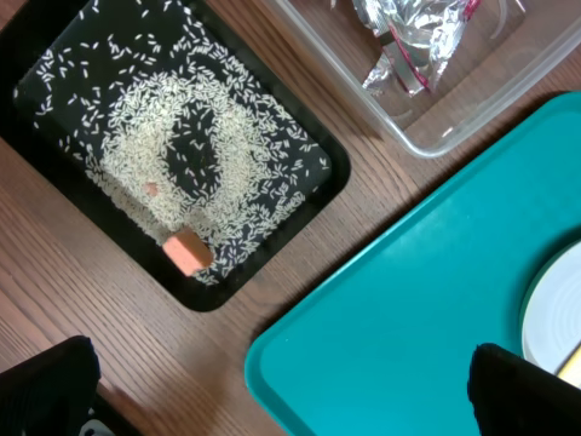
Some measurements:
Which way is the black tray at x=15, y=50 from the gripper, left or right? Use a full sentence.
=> From the hand's current position, the black tray at x=15, y=50 is to the left.
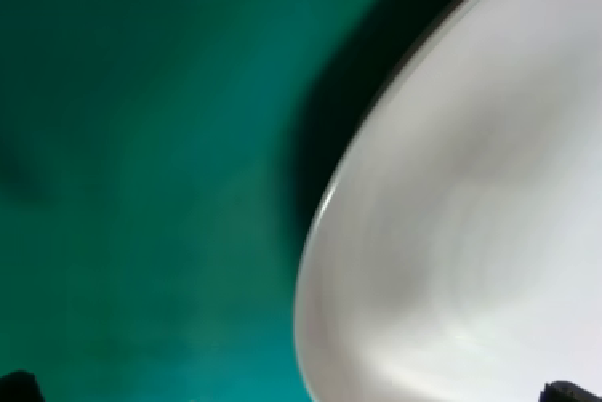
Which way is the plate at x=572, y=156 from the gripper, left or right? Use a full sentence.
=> From the hand's current position, the plate at x=572, y=156 is to the right.
